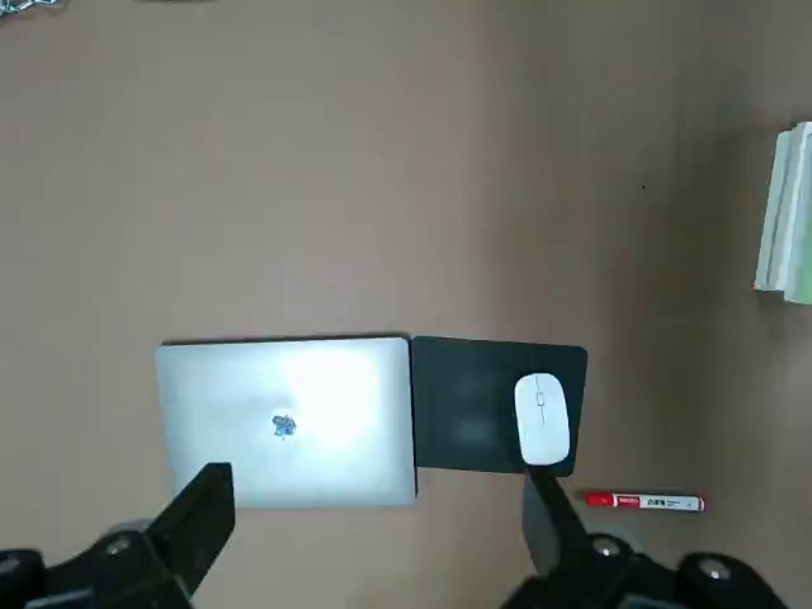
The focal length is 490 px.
Do you know how far the fingertips are from the mouse at column 542, row 419? Answer in centimeters. Leave out the unit.
Answer: 44.6
